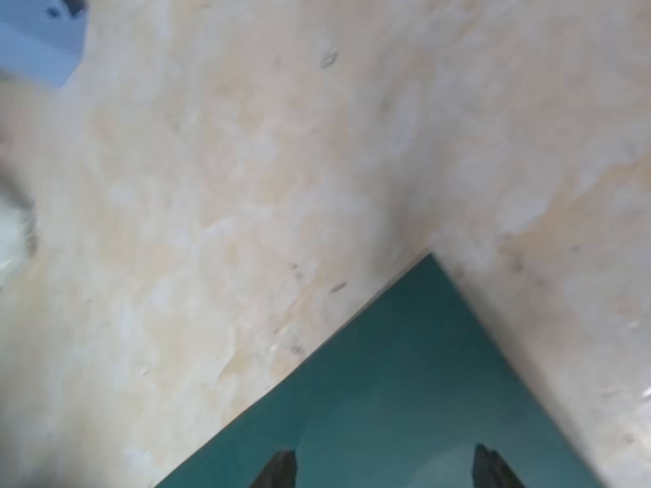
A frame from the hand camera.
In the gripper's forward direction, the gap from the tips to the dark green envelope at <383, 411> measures 4.3 cm.
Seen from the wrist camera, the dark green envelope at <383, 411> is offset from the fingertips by 0.4 cm to the right.
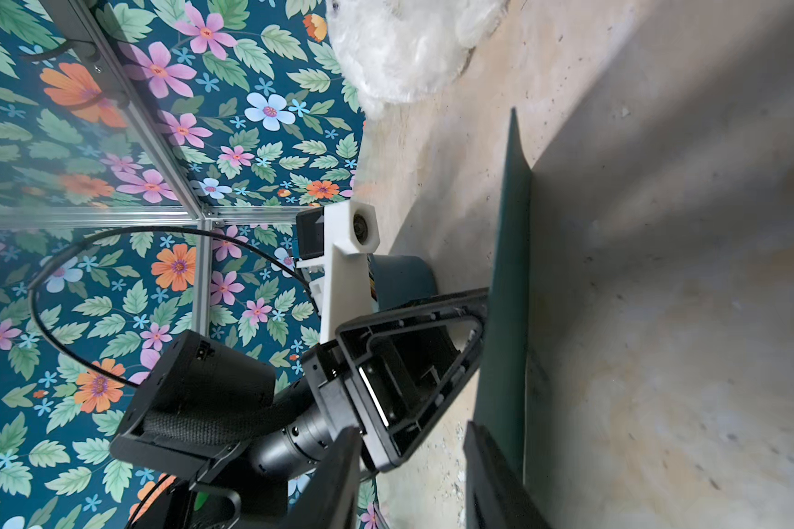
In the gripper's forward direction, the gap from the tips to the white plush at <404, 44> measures 17.5 cm.
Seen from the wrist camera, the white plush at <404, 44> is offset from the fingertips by 0.1 cm to the left.
